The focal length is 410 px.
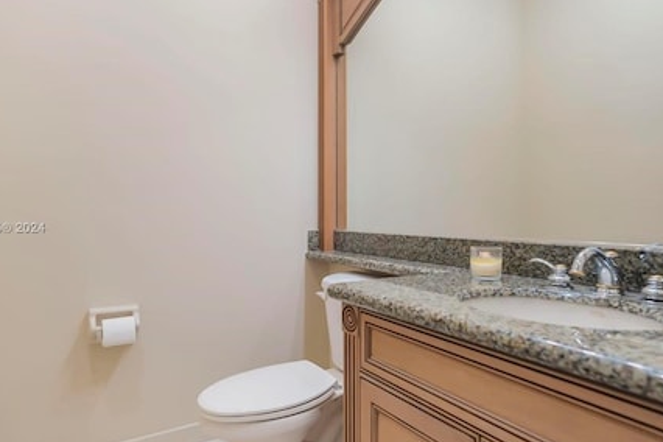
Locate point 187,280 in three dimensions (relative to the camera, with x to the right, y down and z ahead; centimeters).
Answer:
(-63, 26, 180)

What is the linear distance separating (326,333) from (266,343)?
12.0 inches

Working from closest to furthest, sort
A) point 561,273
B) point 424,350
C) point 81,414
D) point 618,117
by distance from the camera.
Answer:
point 424,350 → point 561,273 → point 618,117 → point 81,414

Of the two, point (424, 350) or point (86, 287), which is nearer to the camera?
point (424, 350)

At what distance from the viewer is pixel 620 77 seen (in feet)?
4.40

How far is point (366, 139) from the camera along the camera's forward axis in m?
2.10

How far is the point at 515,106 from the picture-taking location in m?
1.67

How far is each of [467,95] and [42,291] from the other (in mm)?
1924

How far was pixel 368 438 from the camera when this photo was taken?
96 cm

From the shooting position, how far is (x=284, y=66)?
2.03 m

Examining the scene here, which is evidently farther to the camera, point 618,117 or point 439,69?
point 439,69

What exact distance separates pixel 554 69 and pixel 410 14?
82cm

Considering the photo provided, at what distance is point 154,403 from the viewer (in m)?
1.74

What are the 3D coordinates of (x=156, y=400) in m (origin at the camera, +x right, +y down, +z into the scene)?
(-0.74, 0.77, 1.74)

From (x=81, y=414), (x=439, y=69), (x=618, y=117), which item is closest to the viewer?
(x=618, y=117)

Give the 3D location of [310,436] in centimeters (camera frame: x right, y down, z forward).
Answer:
(-8, 82, 154)

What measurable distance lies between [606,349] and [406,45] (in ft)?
6.09

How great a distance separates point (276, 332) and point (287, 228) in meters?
0.52

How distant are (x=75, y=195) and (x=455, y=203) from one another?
1559 millimetres

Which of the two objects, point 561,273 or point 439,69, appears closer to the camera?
point 561,273

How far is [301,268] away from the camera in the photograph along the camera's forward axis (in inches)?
81.6

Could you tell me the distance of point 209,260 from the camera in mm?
1848

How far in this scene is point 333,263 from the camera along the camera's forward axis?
2.00 meters
